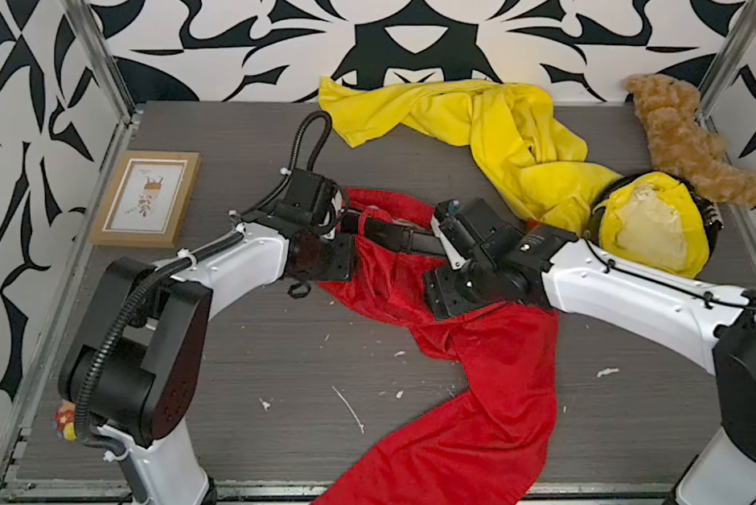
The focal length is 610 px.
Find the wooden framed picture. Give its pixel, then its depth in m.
(149, 197), 1.066 m
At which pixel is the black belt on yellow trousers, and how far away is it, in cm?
(712, 219), 102.7 cm
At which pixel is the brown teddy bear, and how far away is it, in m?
(680, 142), 1.069 m
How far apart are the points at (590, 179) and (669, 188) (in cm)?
13.8
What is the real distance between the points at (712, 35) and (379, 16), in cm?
62.4
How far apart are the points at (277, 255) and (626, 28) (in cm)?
81.7
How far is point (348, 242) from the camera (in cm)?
86.6
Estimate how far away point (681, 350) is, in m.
0.515
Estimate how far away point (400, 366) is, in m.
0.901
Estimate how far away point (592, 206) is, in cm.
100.8
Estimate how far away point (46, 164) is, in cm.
100.3
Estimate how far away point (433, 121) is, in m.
1.135
